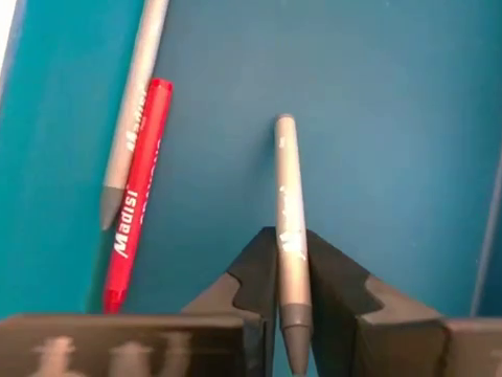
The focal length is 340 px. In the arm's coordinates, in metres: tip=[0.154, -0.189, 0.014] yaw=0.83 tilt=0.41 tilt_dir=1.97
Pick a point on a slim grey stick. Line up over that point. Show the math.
Slim grey stick: pixel (287, 189)
Spot straight below the gripper: (271, 235)
Offset right in the image: about -0.002 m
Offset up in the image: about 0.018 m
Image right, in the arm's axes = (cos(yaw), sin(yaw)) = (cos(0.83), sin(0.83)) = (0.675, 0.738)
Image up, in the arm's axes = (-sin(yaw), cos(yaw)) = (-0.738, 0.675)
Move = offset right * image right + offset up * image up = -0.002 * (0.675, 0.738) + 0.018 * (-0.738, 0.675) = (-0.015, 0.011) m
New position = tip + move = (0.154, -0.189) + (-0.015, 0.011) = (0.139, -0.178) m
Length of the move = sqrt((-0.015)^2 + 0.011^2) = 0.019 m
Lined up before the move (within 0.02 m)? 0.019 < 0.02, so yes
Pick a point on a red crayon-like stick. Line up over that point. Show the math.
Red crayon-like stick: pixel (138, 199)
Spot straight below the gripper: (271, 235)
Offset right in the image: about -0.050 m
Offset up in the image: about 0.015 m
Image right, in the arm's axes = (cos(yaw), sin(yaw)) = (cos(0.83), sin(0.83)) = (0.675, 0.738)
Image up, in the arm's axes = (-sin(yaw), cos(yaw)) = (-0.738, 0.675)
Move = offset right * image right + offset up * image up = -0.050 * (0.675, 0.738) + 0.015 * (-0.738, 0.675) = (-0.045, -0.027) m
New position = tip + move = (0.154, -0.189) + (-0.045, -0.027) = (0.109, -0.216) m
Length of the move = sqrt((-0.045)^2 + (-0.027)^2) = 0.052 m
Lined up before the move (within 0.02 m)? 0.052 >= 0.02, so no
